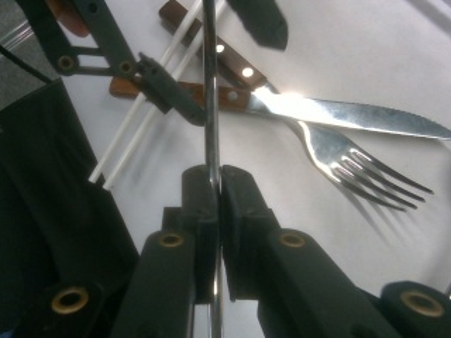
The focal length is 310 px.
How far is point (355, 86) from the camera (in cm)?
18.0
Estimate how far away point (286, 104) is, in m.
0.179
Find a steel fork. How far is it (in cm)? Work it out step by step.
Pixel: (350, 166)
Endpoints: (340, 184), (362, 150)
Size in pixels = √((362 - 340)² + (184 - 150)²) = 40 px
Real size ≈ 2.2 cm
Distance from the camera = focal length × real size / size in pixels = 310 × 2.2 / 40 = 17.1 cm
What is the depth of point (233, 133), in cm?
19.1
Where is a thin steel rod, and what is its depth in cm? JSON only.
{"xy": [210, 88], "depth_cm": 11.1}
